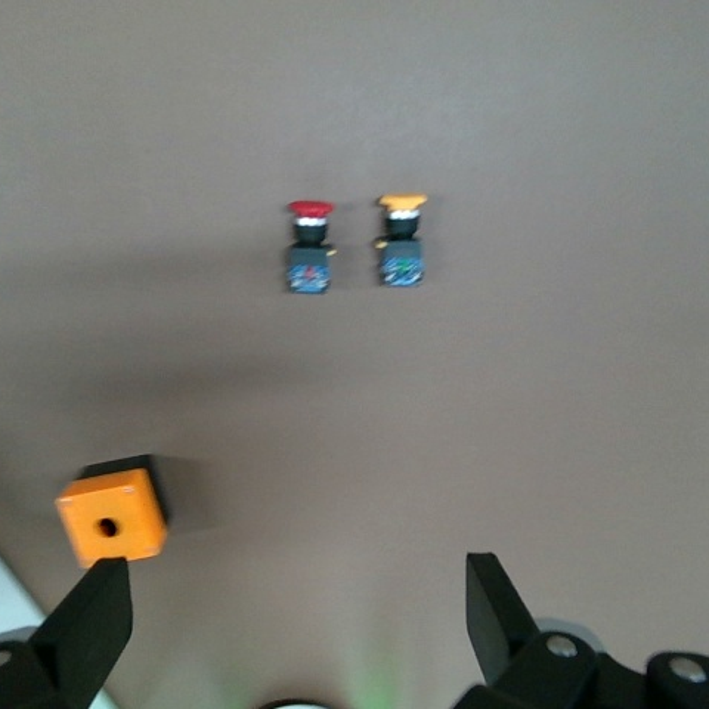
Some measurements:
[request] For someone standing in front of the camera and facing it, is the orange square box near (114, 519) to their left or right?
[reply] Right.
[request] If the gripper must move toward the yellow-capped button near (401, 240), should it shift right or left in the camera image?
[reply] Right.
